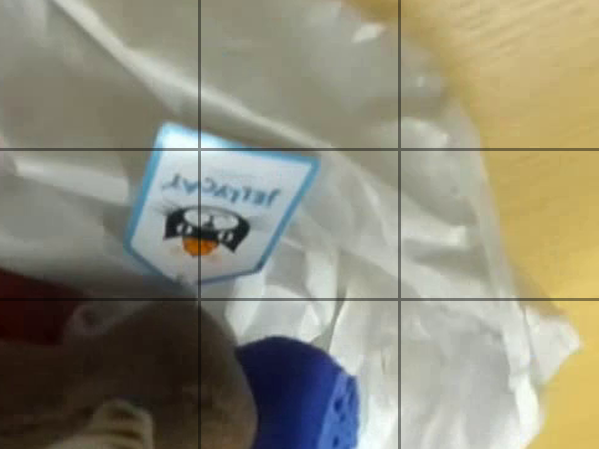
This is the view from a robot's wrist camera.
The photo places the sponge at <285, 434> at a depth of 0.203 m.
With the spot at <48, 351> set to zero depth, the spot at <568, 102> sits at 0.090 m.
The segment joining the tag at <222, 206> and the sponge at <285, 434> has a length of 0.054 m.
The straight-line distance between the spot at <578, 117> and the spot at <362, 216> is 0.121 m.
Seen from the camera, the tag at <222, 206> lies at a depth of 0.194 m.
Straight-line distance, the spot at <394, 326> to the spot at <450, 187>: 0.076 m.
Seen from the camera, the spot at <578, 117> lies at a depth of 0.288 m.
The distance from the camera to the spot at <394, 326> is 0.257 m.
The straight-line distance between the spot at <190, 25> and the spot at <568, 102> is 0.146 m.
